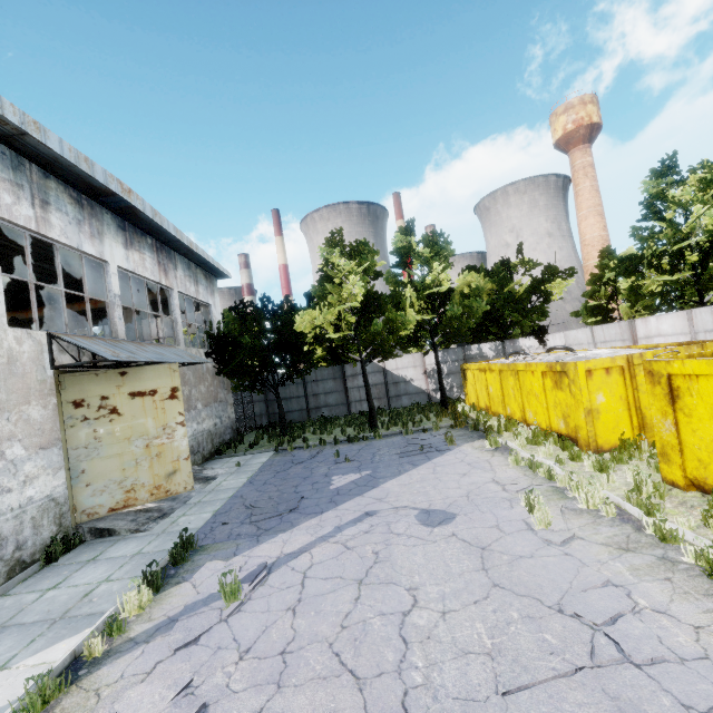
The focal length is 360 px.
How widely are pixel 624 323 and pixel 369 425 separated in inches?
537

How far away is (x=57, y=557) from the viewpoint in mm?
8016

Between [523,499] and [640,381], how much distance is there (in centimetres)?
540

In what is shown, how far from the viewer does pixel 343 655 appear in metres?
4.25

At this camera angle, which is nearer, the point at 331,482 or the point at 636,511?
the point at 636,511

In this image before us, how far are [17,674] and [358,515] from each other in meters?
5.73

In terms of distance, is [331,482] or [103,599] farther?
[331,482]

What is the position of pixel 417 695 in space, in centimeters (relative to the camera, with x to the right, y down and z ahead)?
(61, 343, 361)

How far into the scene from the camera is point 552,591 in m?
4.83

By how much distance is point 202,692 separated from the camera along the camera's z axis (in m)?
4.02

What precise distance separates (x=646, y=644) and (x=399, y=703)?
8.81ft

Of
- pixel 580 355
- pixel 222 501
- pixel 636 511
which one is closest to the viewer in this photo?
pixel 636 511

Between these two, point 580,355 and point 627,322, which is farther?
point 627,322

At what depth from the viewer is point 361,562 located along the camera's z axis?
6223 mm

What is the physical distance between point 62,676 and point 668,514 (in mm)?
9354

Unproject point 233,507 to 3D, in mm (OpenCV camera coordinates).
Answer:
(-3426, 4201, 9922)

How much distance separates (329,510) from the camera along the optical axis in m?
8.70

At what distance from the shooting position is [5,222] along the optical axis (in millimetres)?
8547

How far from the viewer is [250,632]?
488 cm

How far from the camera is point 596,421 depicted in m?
10.0

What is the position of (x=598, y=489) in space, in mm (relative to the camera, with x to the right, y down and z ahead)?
(4790, 2632, 7047)

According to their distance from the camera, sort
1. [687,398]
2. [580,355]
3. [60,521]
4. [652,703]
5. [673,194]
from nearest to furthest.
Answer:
[652,703]
[687,398]
[60,521]
[580,355]
[673,194]

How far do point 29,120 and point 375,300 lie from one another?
1371cm
